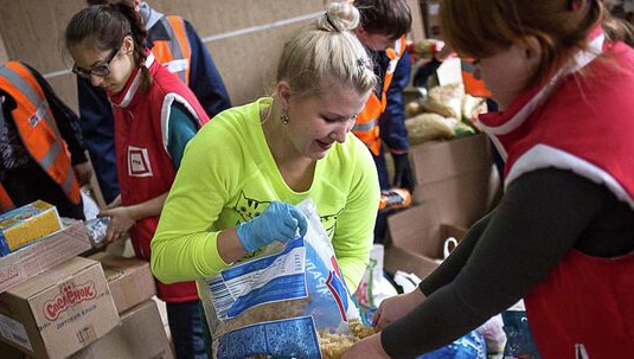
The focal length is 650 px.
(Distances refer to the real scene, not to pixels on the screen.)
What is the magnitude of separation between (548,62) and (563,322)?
1.21 ft

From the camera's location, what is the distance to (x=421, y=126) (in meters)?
2.95

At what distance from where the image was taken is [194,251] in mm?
1284

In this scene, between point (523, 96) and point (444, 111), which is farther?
point (444, 111)

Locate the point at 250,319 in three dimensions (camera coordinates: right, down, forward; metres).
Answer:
(-0.13, 0.28, 1.31)

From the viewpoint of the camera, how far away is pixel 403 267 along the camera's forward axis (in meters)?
2.72

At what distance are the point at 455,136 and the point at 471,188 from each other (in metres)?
0.26

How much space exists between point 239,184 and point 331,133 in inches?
8.4

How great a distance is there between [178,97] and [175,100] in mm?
12

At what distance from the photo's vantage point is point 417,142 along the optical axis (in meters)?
2.97

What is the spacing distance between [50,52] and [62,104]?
46 centimetres

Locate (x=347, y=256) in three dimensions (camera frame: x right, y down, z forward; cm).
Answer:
(7, 18, 153)

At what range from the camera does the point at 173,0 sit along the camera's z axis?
9.52 feet

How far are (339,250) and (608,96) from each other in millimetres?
827

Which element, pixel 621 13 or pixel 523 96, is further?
pixel 621 13

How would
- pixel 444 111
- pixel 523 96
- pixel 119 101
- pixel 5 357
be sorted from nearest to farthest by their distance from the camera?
pixel 523 96 < pixel 119 101 < pixel 5 357 < pixel 444 111

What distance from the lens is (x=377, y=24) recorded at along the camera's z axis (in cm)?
223

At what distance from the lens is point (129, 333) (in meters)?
1.88

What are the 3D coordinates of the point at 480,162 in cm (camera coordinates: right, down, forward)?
(75, -8, 301)

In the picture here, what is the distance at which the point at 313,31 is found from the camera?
4.29 feet

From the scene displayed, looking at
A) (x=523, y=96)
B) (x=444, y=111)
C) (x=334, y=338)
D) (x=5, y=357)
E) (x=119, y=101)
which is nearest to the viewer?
(x=523, y=96)

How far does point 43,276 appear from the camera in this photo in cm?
172

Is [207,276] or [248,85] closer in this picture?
[207,276]
